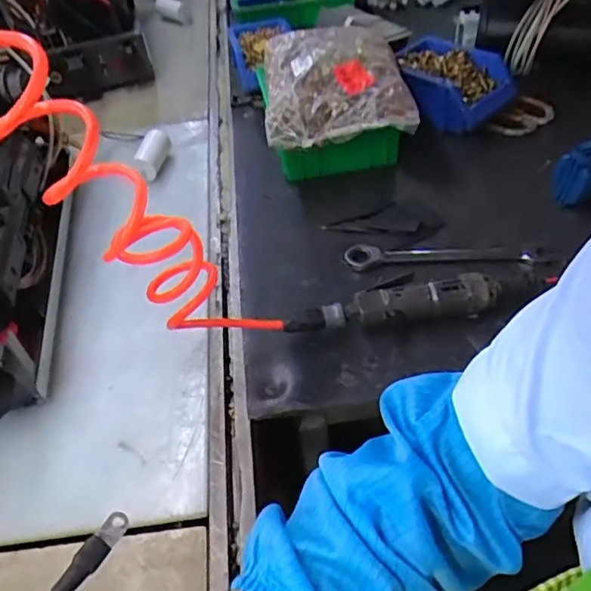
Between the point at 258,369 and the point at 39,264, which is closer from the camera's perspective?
the point at 258,369

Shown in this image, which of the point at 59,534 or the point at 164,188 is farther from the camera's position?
the point at 164,188

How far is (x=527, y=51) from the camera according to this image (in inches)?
30.83

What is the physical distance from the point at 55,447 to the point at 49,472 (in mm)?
25

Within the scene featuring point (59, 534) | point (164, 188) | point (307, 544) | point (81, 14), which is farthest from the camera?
point (81, 14)

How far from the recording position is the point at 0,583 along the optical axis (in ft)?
1.521

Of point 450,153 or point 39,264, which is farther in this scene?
point 450,153

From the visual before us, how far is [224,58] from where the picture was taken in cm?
113.0

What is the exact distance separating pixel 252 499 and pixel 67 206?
46.1 cm

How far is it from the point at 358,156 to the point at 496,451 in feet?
1.733

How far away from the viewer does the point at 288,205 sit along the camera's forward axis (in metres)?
0.758

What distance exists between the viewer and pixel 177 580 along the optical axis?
0.453m

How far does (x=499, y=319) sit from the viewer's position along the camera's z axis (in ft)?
1.905

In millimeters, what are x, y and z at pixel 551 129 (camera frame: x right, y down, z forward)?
(370, -240, 833)

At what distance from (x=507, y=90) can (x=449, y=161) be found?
0.160m

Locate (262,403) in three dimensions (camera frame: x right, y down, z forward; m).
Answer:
(-0.032, 0.104, 0.554)

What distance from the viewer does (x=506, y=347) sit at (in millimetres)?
314

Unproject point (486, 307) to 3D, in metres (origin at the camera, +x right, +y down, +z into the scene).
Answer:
(0.192, 0.013, 0.581)

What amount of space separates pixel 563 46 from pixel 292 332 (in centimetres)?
57.7

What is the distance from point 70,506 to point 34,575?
62mm

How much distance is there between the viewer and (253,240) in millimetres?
714

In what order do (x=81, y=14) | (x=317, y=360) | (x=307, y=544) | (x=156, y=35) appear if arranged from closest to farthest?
(x=307, y=544), (x=317, y=360), (x=81, y=14), (x=156, y=35)

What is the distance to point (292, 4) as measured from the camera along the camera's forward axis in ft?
3.649
